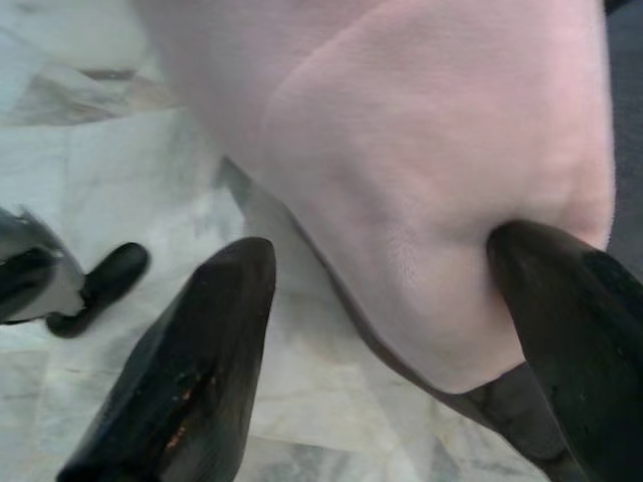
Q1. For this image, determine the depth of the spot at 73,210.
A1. 69.1 centimetres from the camera.

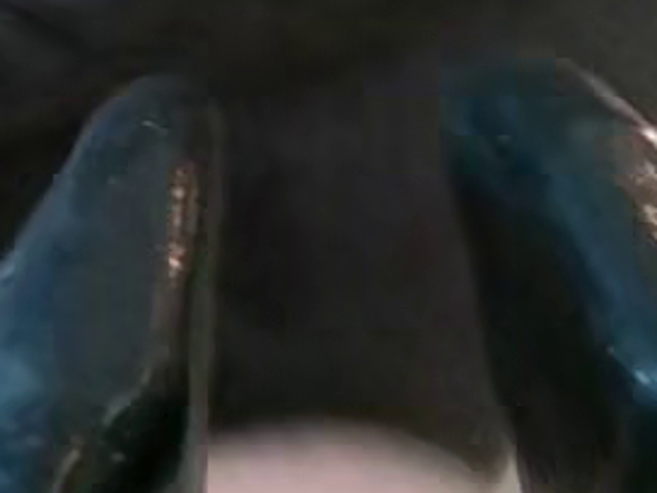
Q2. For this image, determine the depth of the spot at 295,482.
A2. 28.1 centimetres from the camera.

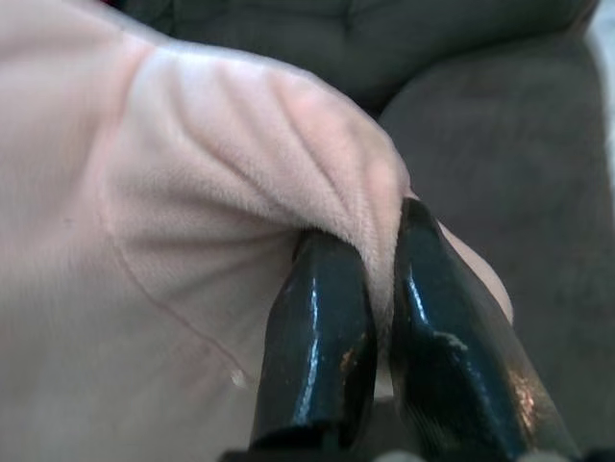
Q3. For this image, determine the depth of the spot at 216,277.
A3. 8.6 centimetres from the camera.

